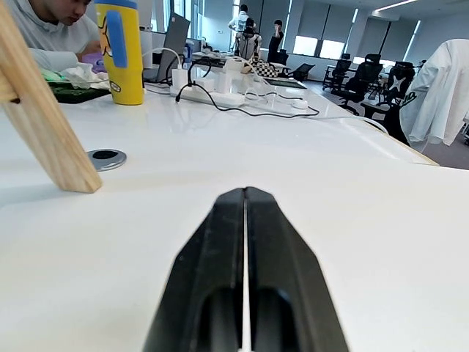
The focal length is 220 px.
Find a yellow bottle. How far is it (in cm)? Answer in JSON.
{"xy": [118, 15], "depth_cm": 43.7}
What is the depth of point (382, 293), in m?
0.163
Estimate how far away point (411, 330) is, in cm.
14.2
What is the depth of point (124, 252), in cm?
16.9
